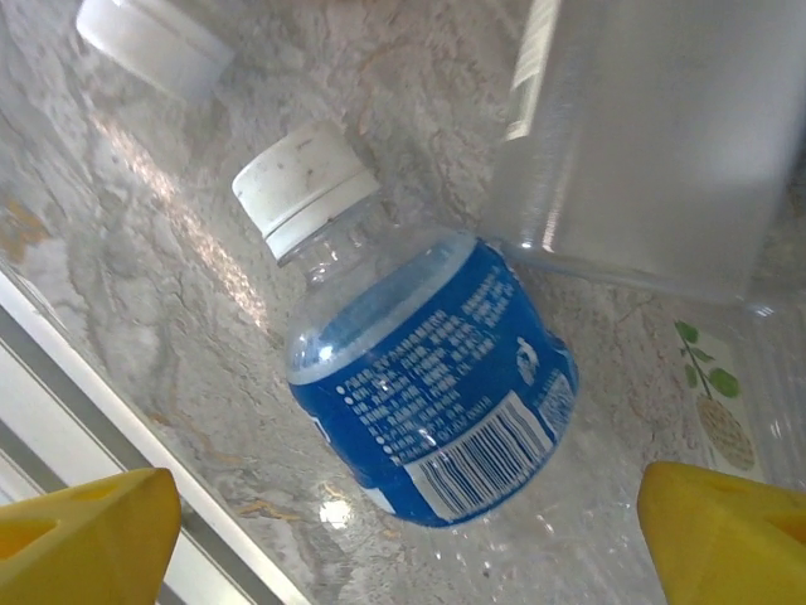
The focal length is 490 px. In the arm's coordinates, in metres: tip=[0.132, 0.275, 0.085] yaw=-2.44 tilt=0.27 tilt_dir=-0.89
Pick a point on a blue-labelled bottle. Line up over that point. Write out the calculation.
Blue-labelled bottle: at (426, 368)
Where the gripper would land: (409, 468)
Offset right in the picture ≈ 0.003 m
Offset up in the picture ≈ 0.022 m
Picture right, in the arm's axes = (cos(yaw), sin(yaw)) = (cos(-2.44), sin(-2.44)) = (-0.764, -0.645)
Picture up, in the arm's axes = (-sin(yaw), cos(yaw)) = (0.645, -0.764)
Move = offset right * picture right + offset up * picture up = 0.003 * (-0.764, -0.645) + 0.022 * (0.645, -0.764) = (0.012, -0.019) m
Goal = tip + move = (0.132, 0.275) + (0.012, -0.019) = (0.144, 0.256) m
Length of the move = sqrt(0.012^2 + (-0.019)^2) = 0.022 m
Lined up before the move (within 0.02 m)? 0.022 >= 0.02, so no
